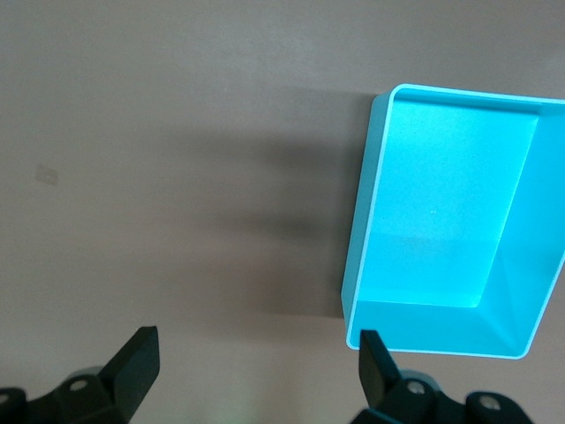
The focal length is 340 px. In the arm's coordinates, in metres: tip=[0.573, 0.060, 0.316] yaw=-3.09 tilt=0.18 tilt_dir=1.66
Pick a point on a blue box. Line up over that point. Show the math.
Blue box: at (455, 256)
Where the gripper would land: (272, 187)
Error right in the picture ~ 0.273 m
Error up in the picture ~ -0.109 m
Picture right, in the arm's axes = (cos(yaw), sin(yaw)) = (cos(-3.09), sin(-3.09)) = (-0.999, -0.052)
Picture up, in the arm's axes = (-sin(yaw), cos(yaw)) = (0.052, -0.999)
Move = error right * picture right + error up * picture up = 0.273 * (-0.999, -0.052) + (-0.109) * (0.052, -0.999) = (-0.278, 0.095) m
Goal = tip + move = (0.573, 0.060) + (-0.278, 0.095) = (0.295, 0.155) m
Distance to move = sqrt((-0.278)**2 + 0.095**2) = 0.294 m
Lined up before moving (within 0.02 m)? 0.294 >= 0.02, so no
